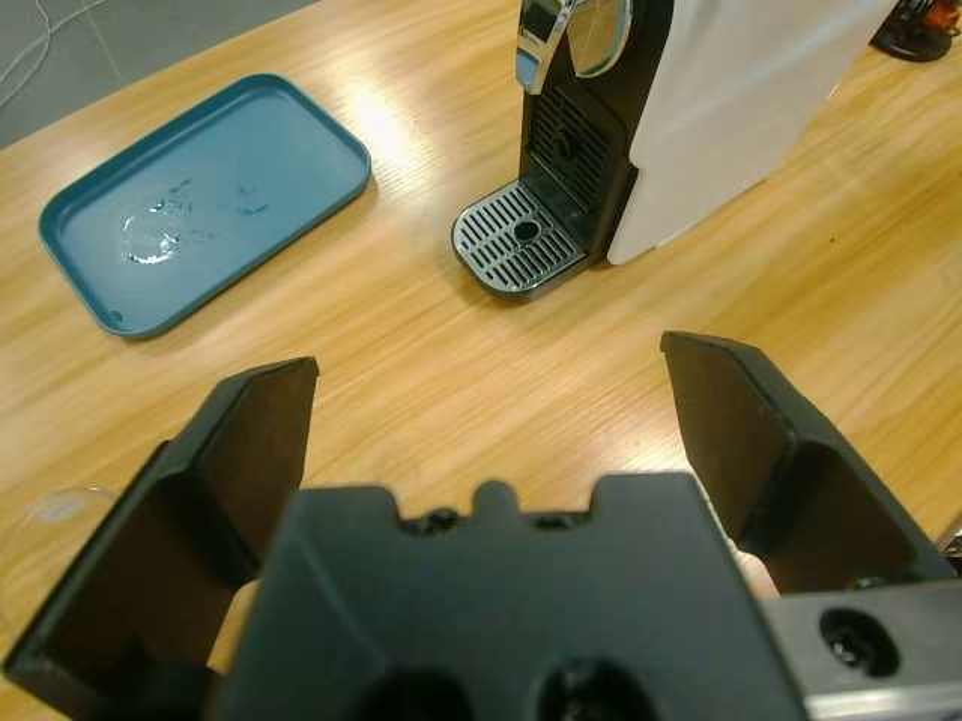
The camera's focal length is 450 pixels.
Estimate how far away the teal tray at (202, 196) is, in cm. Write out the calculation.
Physical span ~ 24.0 cm
Edge pixels: (74, 289), (326, 112)
Span in pixels = sqrt((326 - 74)**2 + (289 - 112)**2) = 308 px
Distance from the camera = focal length * physical span / span in pixels = 450 * 24.0 / 308 = 35.1 cm
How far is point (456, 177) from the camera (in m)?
0.371
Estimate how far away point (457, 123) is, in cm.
39.1
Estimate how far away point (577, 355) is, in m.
0.318
